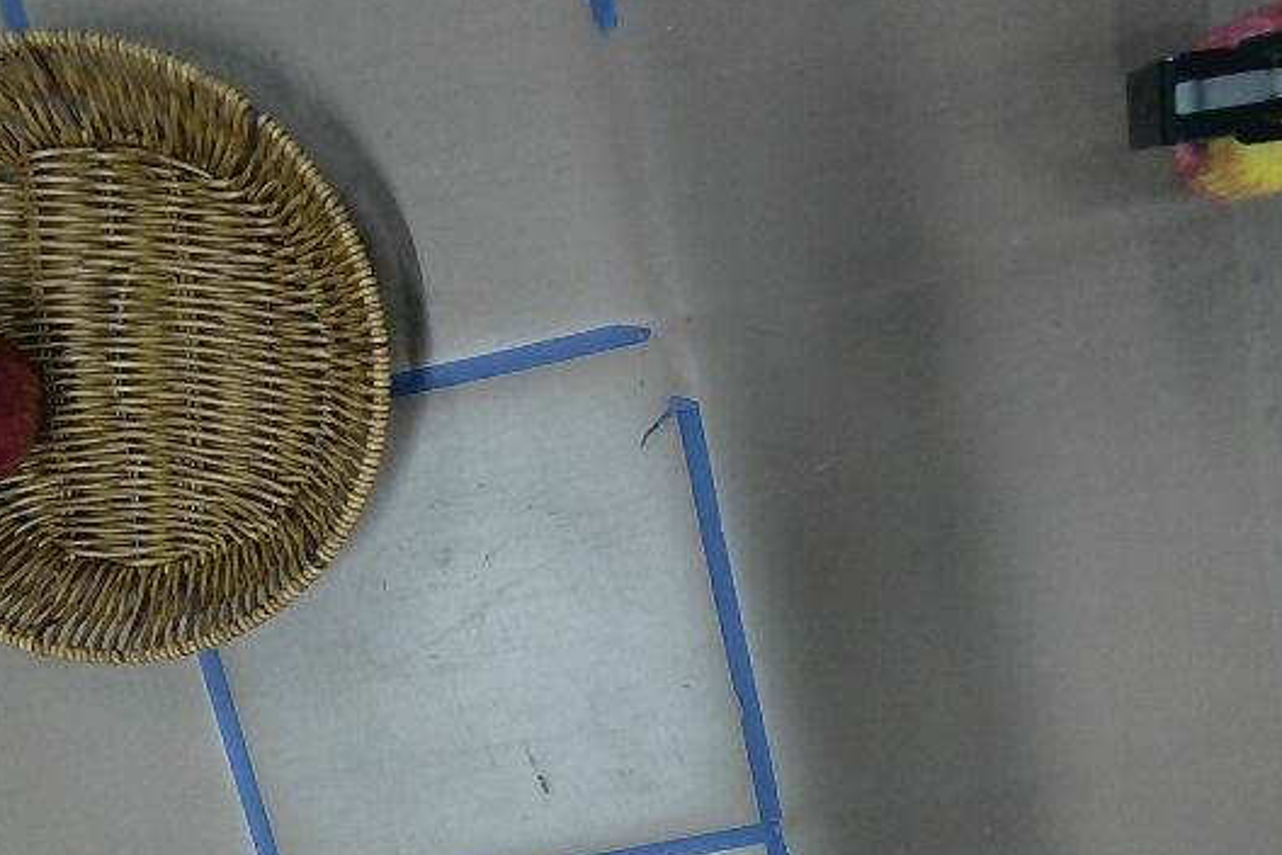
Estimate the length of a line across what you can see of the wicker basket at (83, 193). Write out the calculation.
True size ≈ 24.4 cm
Edge pixels: (131, 44), (131, 661)
Apparent size = 661 − 44 = 617 px
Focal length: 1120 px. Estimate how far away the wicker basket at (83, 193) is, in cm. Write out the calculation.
Distance = focal length × true size ÷ apparent size = 1120 × 24.4 ÷ 617 = 44.3 cm
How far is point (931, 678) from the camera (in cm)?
50.2
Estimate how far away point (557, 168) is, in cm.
46.5
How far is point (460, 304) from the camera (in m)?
0.476
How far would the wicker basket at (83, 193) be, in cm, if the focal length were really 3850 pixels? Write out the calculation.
Distance = focal length × true size ÷ apparent size = 3850 × 24.4 ÷ 617 = 152.3 cm
